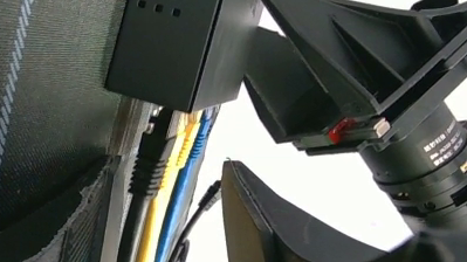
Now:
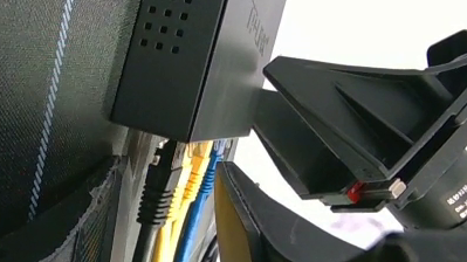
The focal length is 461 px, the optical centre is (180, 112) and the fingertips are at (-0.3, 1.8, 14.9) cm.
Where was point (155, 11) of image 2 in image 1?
out of view
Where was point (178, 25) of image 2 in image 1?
out of view
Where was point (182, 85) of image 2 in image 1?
[183, 52]
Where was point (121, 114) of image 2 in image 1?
[116, 82]
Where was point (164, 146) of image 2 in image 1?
[159, 114]
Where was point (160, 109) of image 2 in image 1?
[160, 76]
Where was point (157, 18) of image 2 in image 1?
out of view
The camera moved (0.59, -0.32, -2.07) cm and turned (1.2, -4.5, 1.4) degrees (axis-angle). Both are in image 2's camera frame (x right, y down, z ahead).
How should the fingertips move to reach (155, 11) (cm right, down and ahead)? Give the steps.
Match in image 1: out of view, so can't triangulate
Depth by eye ~ 13.6 cm
Right of the camera = (x - centre x) * depth / focal length = (155 - 180) * 13.6 / 461 = -0.7 cm
Down from the camera = (y - centre y) * depth / focal length = (11 - 112) * 13.6 / 461 = -3.0 cm
From the fingertips = (right, down, depth) - fingertips = (-0.7, -3.0, 13.6) - (-0.3, 1.8, 14.9) = (-0.4, -4.8, -1.3) cm
If I closed now, would that point be between the fingertips? no
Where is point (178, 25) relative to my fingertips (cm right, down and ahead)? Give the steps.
Match in image 1: out of view, so can't triangulate
Depth by eye ~ 13.3 cm
Right of the camera = (x - centre x) * depth / focal length = (178 - 180) * 13.3 / 461 = -0.1 cm
Down from the camera = (y - centre y) * depth / focal length = (25 - 112) * 13.3 / 461 = -2.5 cm
From the fingertips = (right, down, depth) - fingertips = (-0.1, -2.5, 13.3) - (-0.3, 1.8, 14.9) = (0.2, -4.3, -1.6) cm
If I closed now, would that point be between the fingertips? no
